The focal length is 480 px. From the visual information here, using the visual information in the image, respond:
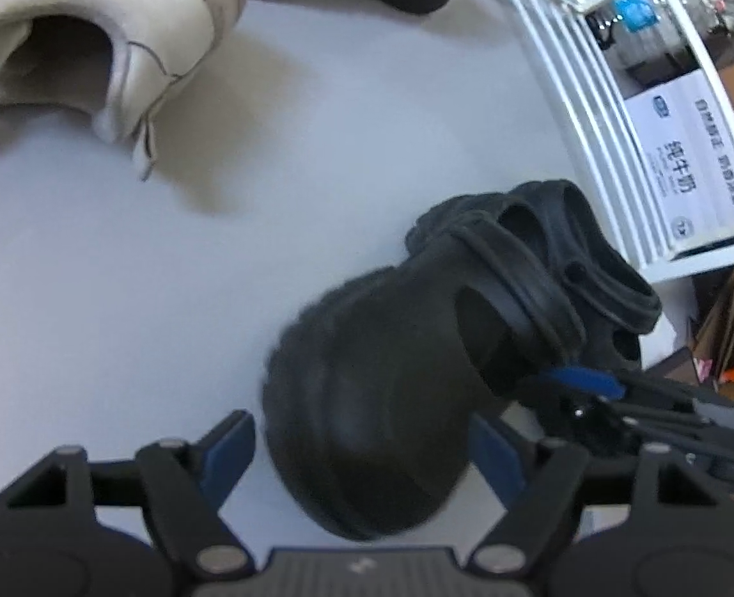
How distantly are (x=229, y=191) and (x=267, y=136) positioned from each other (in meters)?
0.046

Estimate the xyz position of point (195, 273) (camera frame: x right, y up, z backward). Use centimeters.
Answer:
(-8.7, 1.3, -23.1)

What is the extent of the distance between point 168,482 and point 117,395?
0.473ft

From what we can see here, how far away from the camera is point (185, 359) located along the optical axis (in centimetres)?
22.0

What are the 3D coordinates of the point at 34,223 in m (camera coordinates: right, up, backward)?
(-0.158, 0.036, -0.184)

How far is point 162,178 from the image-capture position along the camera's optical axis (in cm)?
22.8

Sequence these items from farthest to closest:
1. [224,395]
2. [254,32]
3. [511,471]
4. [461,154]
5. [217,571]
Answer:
[461,154]
[254,32]
[224,395]
[511,471]
[217,571]

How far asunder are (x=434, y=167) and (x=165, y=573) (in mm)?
345

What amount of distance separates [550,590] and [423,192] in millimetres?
317

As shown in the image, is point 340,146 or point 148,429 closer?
point 148,429

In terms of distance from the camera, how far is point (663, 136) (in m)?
0.667

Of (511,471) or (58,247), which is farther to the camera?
(58,247)

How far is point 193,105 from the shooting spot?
0.803ft

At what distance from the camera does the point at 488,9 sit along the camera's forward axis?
1.614 feet

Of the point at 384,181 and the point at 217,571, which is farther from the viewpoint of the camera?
the point at 384,181

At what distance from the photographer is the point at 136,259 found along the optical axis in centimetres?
21.3

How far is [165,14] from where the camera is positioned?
16.1 centimetres

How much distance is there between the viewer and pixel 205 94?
0.251 meters

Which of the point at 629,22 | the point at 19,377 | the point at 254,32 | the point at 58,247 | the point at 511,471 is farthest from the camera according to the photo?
the point at 629,22

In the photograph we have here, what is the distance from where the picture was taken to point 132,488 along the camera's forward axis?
8.1 centimetres

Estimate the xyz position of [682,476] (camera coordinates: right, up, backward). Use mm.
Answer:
(58, -33, -69)

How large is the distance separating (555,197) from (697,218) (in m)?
0.523

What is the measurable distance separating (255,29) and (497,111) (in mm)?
259
